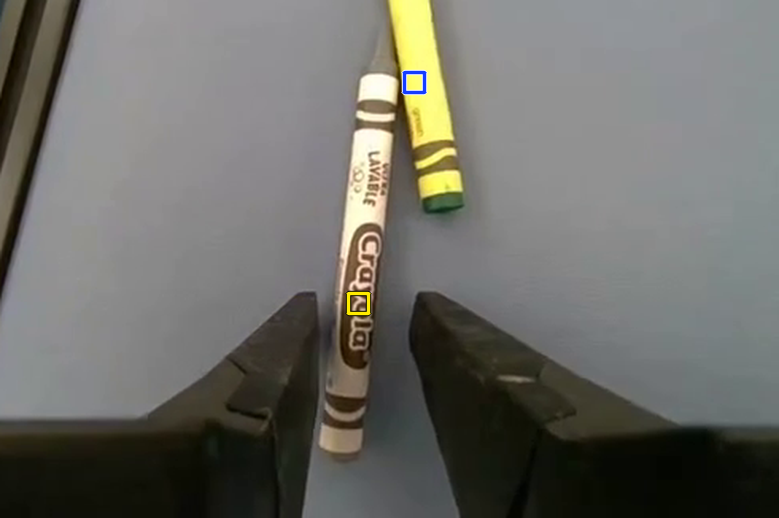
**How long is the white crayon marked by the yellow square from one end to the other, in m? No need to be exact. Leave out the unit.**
0.08

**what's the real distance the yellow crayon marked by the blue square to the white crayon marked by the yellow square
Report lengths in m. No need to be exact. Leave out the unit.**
0.05

